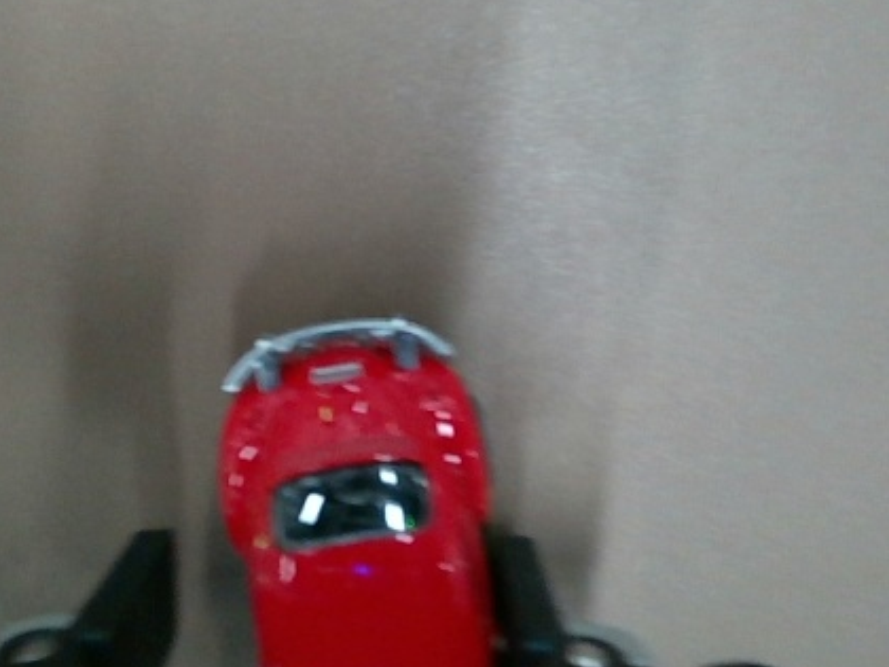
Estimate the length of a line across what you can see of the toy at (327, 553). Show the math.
Real span ≈ 3.9 cm
Edges: (242, 556), (483, 548)
Span in pixels = sqrt((483 - 242)^2 + (556 - 548)^2) = 241 px
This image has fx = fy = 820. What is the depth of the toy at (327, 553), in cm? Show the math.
Distance from the camera = focal length * real span / span in pixels = 820 * 3.9 / 241 = 13.3 cm
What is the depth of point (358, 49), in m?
0.15
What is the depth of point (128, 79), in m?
0.15
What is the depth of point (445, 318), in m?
0.15
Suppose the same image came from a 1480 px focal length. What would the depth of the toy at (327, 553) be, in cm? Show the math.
Distance from the camera = focal length * real span / span in pixels = 1480 * 3.9 / 241 = 24.0 cm
